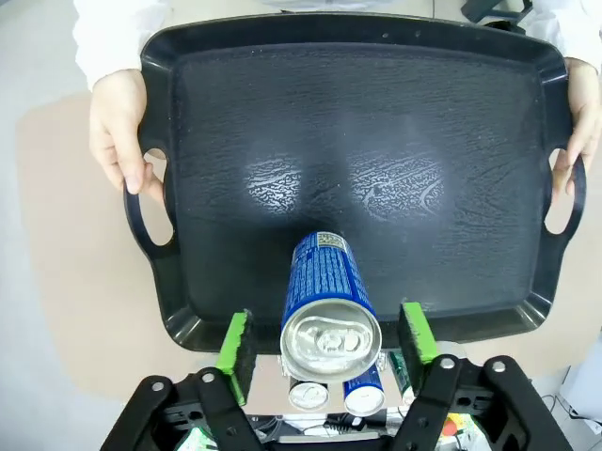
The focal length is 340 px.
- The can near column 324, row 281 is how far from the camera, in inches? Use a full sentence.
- The distance between the lens and the can near column 324, row 281 is 6.9 inches.
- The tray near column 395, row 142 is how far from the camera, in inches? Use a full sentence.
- The distance between the lens and the tray near column 395, row 142 is 11.3 inches.
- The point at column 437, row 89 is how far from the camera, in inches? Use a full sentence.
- The distance between the lens and the point at column 437, row 89 is 10.9 inches.
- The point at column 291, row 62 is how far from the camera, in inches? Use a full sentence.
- The distance between the lens and the point at column 291, row 62 is 10.9 inches.
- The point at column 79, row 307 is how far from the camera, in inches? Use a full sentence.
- The distance between the lens and the point at column 79, row 307 is 20.9 inches.
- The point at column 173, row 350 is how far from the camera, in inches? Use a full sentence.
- The distance between the lens and the point at column 173, row 350 is 21.3 inches.
